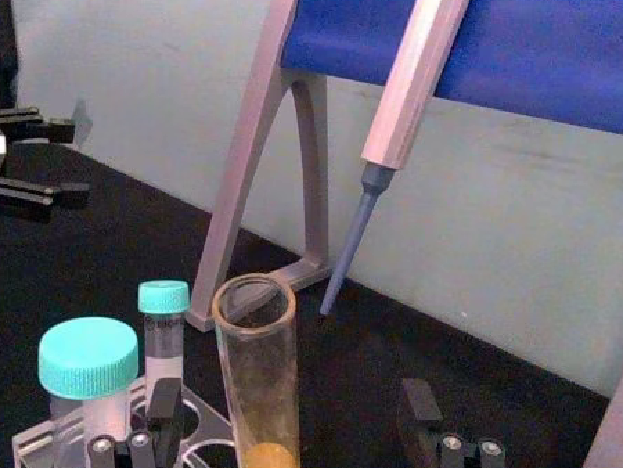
camera to the spot at (474,172) distance pls
Tell me briefly.
I'd estimate 44.9cm.
Tell me: the spot at (399,276) or the spot at (602,254), which is nearer the camera? Tell me briefly.
Pretty sure it's the spot at (602,254).
Where along the depth axis is the spot at (576,112), counting from the camera? Tell me briefly.
Roughly 27.9cm.
Find the distance between the spot at (482,345) and the camera. Tell me briefly.
The depth is 46.3cm.
please estimate depth for the spot at (119,182)
Tell me briefly.
Close to 71.8cm.
